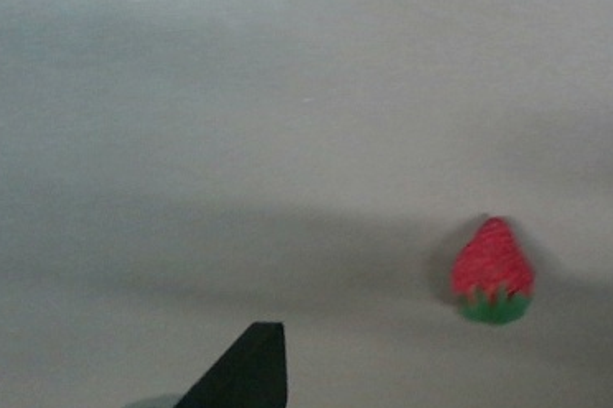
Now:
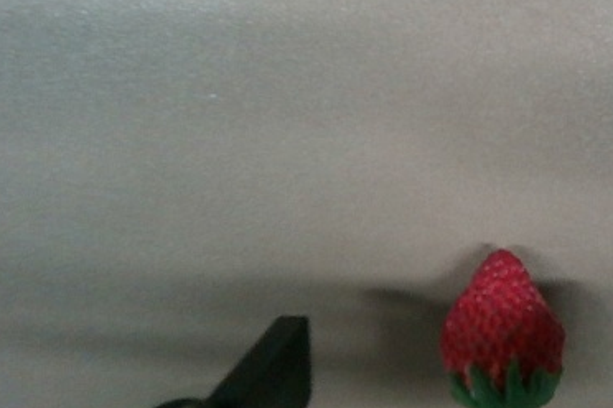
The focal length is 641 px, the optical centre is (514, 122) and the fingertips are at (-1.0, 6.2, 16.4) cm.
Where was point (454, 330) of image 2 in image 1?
[461, 266]
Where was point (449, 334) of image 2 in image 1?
[457, 268]
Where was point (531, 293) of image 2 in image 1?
[516, 246]
